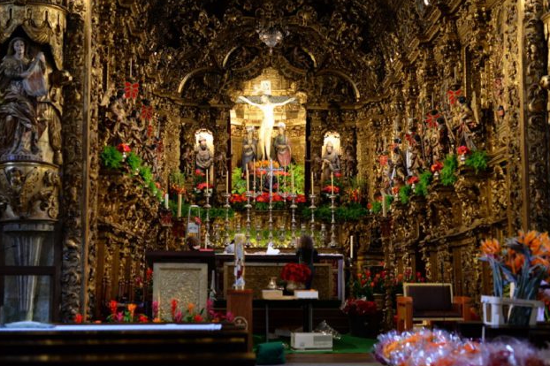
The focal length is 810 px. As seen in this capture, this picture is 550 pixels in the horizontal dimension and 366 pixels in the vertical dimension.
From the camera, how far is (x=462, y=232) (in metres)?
15.0

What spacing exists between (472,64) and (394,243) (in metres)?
6.49

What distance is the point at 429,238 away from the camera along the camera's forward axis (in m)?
17.5

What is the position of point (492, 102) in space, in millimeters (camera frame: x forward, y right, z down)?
(13924, 3744, -1390)

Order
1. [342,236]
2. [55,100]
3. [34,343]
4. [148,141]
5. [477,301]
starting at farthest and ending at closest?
1. [342,236]
2. [148,141]
3. [477,301]
4. [55,100]
5. [34,343]

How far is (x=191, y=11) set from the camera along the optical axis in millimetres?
23695

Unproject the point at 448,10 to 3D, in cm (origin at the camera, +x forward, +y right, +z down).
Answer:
(1676, 360, -358)

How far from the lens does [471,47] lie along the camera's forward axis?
15015 mm

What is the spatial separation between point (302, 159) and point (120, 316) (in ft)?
46.8

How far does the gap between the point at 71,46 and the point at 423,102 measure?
899 centimetres

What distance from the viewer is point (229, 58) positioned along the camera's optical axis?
2427cm

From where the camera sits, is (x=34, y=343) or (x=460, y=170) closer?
(x=34, y=343)

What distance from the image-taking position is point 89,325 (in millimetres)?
5827

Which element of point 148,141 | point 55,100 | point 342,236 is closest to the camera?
point 55,100

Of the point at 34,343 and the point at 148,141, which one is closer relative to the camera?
the point at 34,343

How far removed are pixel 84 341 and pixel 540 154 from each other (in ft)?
29.5

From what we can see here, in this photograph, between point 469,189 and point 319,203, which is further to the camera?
point 319,203

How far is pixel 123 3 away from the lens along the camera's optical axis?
17.0 metres

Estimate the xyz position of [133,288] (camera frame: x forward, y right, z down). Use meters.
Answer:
(17.07, -2.99, 2.23)

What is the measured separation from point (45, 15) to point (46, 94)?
1145mm

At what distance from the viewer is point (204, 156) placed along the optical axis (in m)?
23.5

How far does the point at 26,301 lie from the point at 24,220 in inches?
43.1

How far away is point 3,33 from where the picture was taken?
11.2 m
